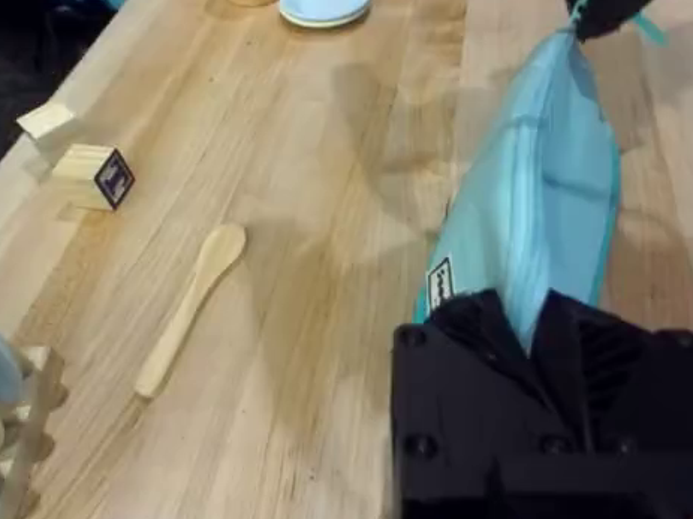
the depth at pixel column 353, row 329? I need it in cm. Just the number.
28.9
the depth at pixel column 404, row 187? I need it in cm. Just the number.
34.5
the depth at pixel column 587, row 341? I need it in cm. Just the number.
15.8
the depth at pixel column 20, row 109? I need it in cm. Just the number.
195.0
